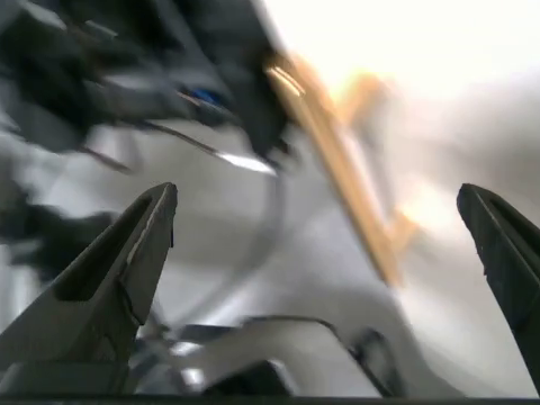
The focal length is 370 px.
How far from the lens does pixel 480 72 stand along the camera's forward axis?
0.513 ft

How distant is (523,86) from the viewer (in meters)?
0.14

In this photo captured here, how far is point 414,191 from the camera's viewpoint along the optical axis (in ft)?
0.94

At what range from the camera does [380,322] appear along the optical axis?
70.5 cm

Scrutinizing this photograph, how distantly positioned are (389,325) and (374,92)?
0.58 meters

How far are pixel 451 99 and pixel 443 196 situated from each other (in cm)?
9.7

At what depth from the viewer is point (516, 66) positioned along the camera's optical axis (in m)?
0.14

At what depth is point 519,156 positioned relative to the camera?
171 mm

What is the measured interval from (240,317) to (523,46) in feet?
2.74

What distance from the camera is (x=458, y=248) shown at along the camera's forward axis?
0.979 feet

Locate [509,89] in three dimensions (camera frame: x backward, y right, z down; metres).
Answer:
(-0.149, 0.102, -0.048)

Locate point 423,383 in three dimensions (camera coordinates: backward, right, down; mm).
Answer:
(-624, 270, 317)

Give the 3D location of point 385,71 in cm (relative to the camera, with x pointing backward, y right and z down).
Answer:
(-20.7, 6.7, -7.6)

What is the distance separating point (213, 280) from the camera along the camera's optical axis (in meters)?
0.93

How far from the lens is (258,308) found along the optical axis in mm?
865
